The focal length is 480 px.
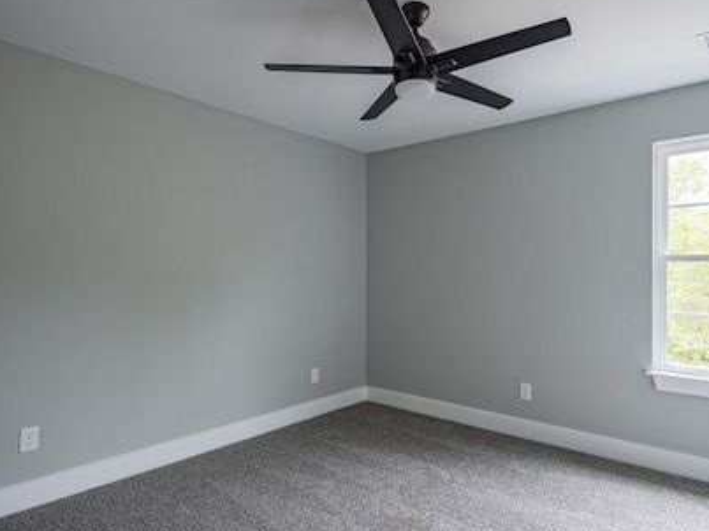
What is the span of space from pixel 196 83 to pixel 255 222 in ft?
3.52

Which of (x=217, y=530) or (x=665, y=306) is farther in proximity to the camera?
(x=665, y=306)

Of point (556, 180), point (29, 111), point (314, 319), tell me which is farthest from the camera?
point (314, 319)

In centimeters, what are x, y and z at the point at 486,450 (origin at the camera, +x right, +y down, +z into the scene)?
(97, 136, 331)

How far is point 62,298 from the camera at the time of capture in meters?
2.96

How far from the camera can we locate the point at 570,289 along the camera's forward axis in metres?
3.35

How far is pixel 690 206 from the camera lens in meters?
2.87

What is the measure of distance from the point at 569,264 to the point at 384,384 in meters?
2.14

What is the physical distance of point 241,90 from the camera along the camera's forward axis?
3.34 metres

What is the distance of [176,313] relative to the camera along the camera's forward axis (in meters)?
3.44

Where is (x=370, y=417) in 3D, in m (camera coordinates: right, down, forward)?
(0.16, 1.36, 4.17)

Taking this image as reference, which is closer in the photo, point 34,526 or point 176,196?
point 34,526

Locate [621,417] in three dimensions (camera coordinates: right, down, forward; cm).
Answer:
(186, 105, 304)

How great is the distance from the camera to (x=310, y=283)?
14.1 ft

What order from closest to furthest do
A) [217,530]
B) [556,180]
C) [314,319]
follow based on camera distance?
1. [217,530]
2. [556,180]
3. [314,319]

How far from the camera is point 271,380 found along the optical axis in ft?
13.0

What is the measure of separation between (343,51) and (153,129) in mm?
1454

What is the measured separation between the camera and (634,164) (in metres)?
3.06

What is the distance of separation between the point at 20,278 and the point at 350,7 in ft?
7.37

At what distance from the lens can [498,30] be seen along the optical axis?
2.39 metres

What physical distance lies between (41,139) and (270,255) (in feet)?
5.35

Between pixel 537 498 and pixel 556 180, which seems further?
pixel 556 180

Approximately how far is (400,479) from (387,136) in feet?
9.11
